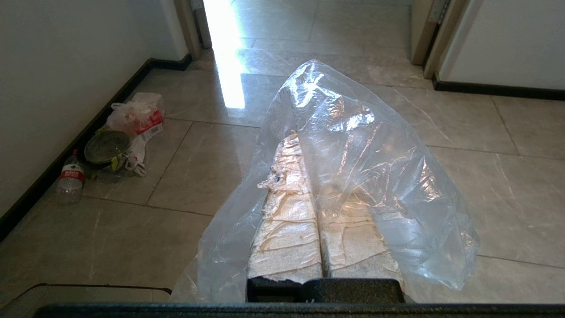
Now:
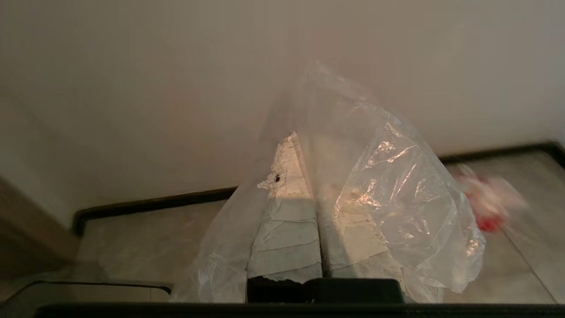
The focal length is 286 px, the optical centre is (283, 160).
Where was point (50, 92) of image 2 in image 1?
out of view
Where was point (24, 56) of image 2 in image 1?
out of view
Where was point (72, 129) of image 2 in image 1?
out of view
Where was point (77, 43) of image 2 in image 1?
out of view
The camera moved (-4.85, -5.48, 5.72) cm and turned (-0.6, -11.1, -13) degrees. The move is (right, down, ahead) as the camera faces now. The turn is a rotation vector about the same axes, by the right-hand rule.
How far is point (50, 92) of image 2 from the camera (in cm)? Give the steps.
In image 1: out of view, so can't triangulate
Depth by eye ≈ 55.5 cm
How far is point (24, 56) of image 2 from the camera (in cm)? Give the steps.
In image 1: out of view, so can't triangulate
Depth by eye ≈ 49.8 cm
